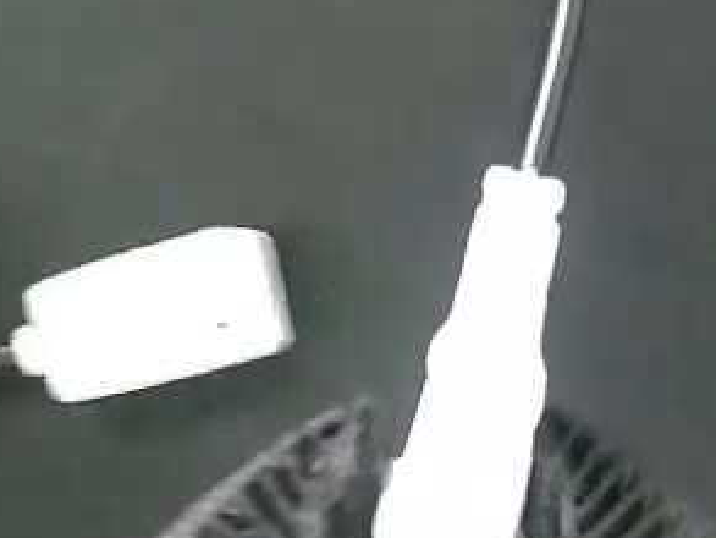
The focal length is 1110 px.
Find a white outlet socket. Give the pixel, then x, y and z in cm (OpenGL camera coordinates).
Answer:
(155, 314), at (-4.4, -1.0, -24.8)

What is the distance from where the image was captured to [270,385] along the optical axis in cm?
26.3

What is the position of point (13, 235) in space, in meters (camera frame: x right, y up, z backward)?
(-0.080, 0.008, -0.272)

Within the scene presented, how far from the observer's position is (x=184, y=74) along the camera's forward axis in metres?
0.266

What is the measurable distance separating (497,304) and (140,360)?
0.472ft

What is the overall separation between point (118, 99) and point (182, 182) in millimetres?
24

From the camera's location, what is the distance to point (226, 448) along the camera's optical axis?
10.39 inches

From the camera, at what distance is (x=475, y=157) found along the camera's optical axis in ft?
0.835

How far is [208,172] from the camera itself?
0.265 metres

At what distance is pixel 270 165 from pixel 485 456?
0.520 ft

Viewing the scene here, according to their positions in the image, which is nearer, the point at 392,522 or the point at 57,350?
the point at 392,522

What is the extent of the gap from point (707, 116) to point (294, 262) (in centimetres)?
10.1

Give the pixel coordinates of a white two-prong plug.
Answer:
(460, 412)

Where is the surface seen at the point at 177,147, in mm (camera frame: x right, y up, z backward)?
(-42, 28, -266)

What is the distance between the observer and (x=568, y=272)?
25.0 cm

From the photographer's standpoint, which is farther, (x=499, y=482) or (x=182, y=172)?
(x=182, y=172)

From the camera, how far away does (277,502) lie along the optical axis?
110 mm

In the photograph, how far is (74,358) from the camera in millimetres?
251
